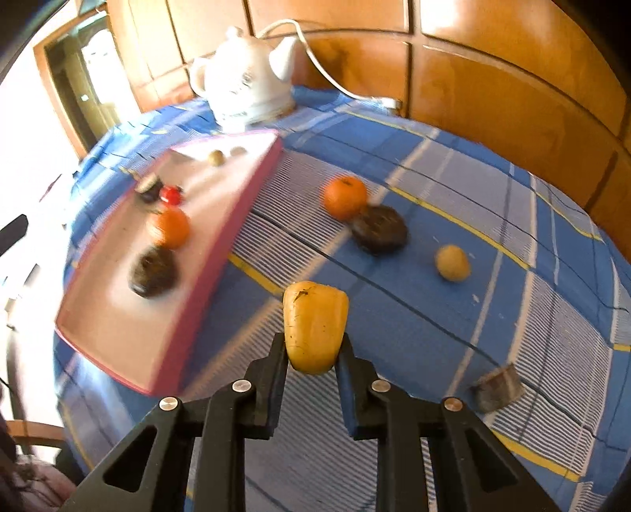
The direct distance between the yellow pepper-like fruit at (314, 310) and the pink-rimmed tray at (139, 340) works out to 158 millimetres.
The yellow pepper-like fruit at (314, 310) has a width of 27 millimetres.
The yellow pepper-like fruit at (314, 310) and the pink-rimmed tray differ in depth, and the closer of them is the yellow pepper-like fruit.
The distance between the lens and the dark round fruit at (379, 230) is 174 millimetres.
